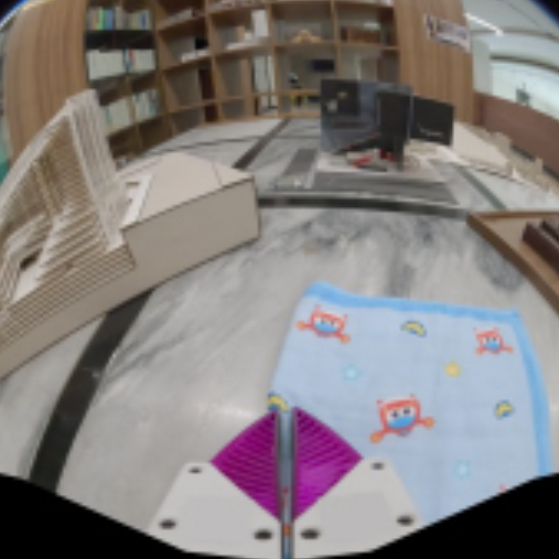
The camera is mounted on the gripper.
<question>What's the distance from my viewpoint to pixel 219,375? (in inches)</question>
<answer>Approx. 9.0 inches</answer>
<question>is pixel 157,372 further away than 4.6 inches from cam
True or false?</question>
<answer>True</answer>
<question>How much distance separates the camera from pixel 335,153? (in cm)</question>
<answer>Approx. 67.9 centimetres</answer>
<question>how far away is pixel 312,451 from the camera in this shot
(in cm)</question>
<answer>Approx. 10.3 centimetres</answer>
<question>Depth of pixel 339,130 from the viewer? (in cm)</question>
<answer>Approx. 64.3 centimetres</answer>
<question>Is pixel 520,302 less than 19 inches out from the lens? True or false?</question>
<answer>True</answer>
